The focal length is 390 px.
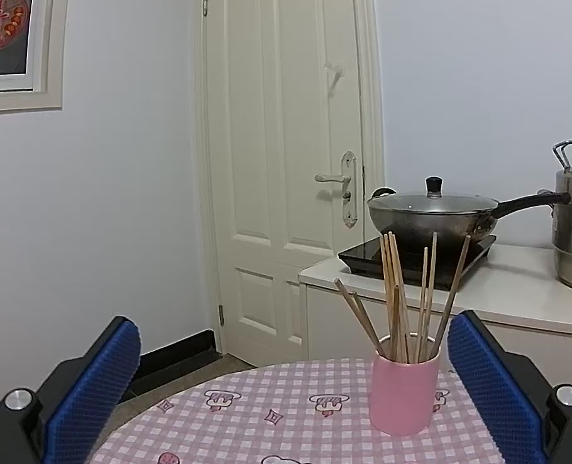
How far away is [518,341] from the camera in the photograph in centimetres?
55.1

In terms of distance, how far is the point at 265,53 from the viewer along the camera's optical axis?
145.4cm

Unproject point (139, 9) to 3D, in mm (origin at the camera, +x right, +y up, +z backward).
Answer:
(-691, 1022, -1498)

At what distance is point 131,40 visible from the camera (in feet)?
4.950

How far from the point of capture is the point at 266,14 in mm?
1411

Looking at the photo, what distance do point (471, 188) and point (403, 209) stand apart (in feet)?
1.108

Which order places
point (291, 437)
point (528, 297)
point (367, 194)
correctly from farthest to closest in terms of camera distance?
1. point (367, 194)
2. point (528, 297)
3. point (291, 437)

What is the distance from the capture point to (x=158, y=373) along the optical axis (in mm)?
1779

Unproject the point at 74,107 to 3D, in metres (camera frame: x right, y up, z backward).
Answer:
(-0.881, 0.501, -1.382)

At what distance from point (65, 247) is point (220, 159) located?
2.625ft

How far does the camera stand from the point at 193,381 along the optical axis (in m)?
1.739

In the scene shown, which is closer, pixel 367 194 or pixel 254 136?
pixel 367 194

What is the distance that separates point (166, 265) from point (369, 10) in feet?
4.638

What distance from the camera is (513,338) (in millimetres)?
557

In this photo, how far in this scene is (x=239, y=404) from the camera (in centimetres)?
50.4

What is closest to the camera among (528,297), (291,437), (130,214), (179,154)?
(291,437)

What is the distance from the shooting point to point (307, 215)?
57.69 inches

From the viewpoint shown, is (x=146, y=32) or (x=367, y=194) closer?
(x=367, y=194)

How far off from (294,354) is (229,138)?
0.996 metres

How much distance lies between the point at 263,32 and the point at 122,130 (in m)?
0.736

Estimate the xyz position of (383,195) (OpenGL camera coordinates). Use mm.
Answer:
(251, 93, -977)

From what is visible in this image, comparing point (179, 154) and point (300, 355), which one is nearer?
point (300, 355)

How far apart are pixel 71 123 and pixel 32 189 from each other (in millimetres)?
316
